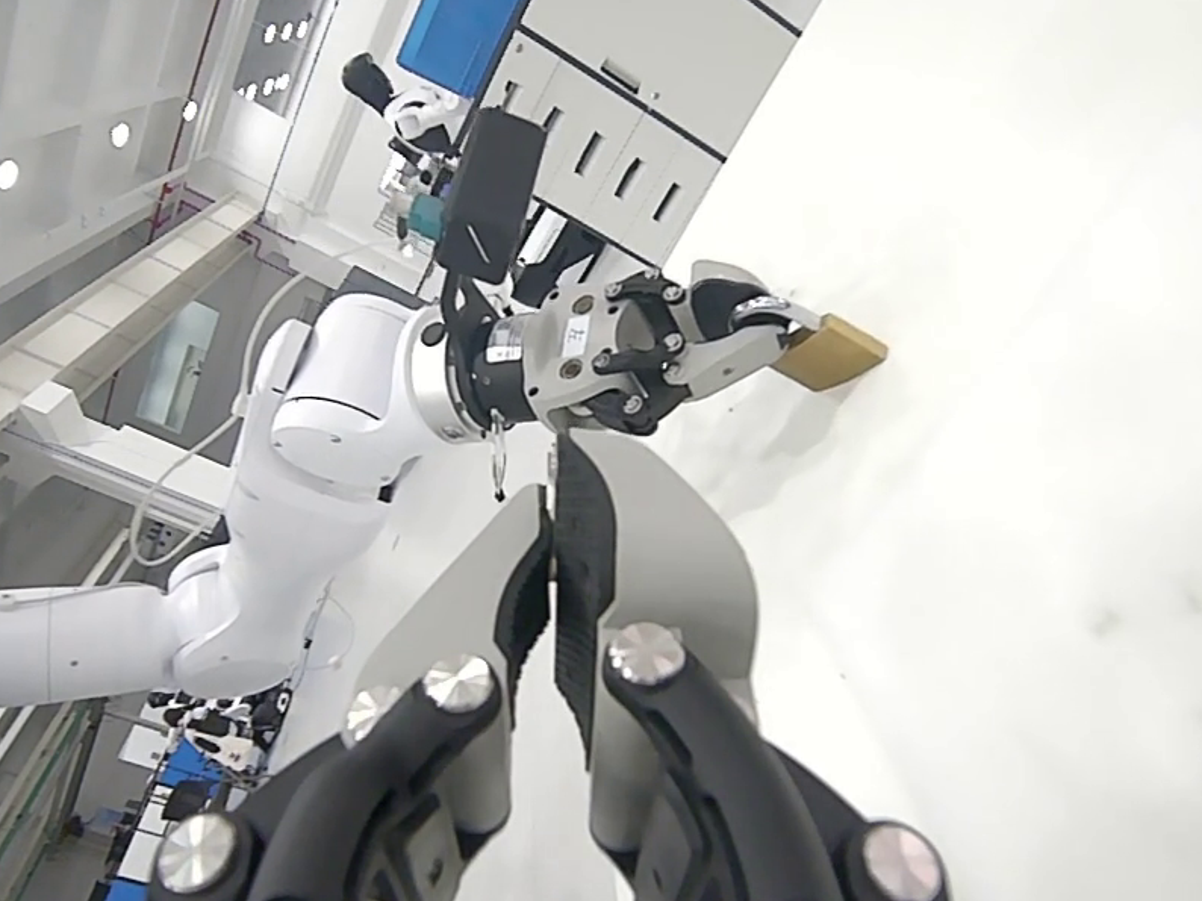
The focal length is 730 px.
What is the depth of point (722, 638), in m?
0.097
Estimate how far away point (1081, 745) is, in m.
0.174
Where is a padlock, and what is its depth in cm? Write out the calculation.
Position in the image: (837, 355)
Edge pixels: (803, 385), (861, 330)
Span in pixels = √((861 − 803)² + (385 − 330)²) = 80 px
True span ≈ 3.6 cm
Depth = focal length × true span / span in pixels = 730 × 3.6 / 80 = 32.9 cm
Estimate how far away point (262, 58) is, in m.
5.791
